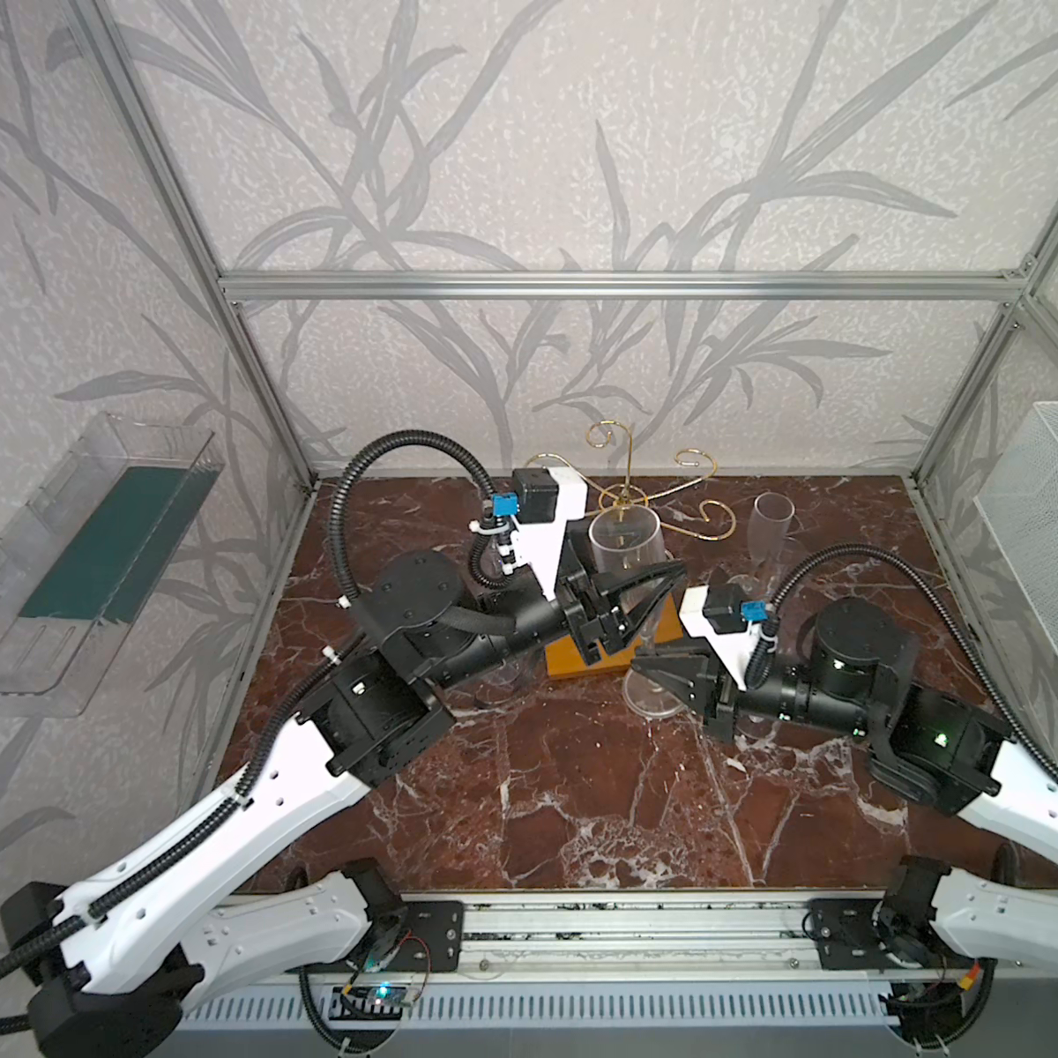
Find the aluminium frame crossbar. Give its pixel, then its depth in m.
(941, 284), 0.955 m
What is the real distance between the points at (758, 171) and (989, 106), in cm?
28.4
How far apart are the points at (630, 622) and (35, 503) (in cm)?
63.2
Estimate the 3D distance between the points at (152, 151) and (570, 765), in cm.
94.9
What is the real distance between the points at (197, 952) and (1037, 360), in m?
1.230
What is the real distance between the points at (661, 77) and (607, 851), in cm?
95.5
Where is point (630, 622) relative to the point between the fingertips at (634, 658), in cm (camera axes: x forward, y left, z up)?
-11.2, 1.1, 4.9
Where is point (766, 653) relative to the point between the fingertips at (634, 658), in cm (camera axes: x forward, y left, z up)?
-9.3, -9.7, 2.2
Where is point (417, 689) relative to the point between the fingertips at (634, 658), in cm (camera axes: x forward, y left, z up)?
-15.4, 16.2, 0.8
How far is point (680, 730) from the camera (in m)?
0.920
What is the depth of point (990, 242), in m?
0.942
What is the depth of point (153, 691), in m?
0.853
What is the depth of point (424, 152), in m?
0.848
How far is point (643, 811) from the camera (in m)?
0.847
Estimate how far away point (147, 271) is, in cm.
84.5
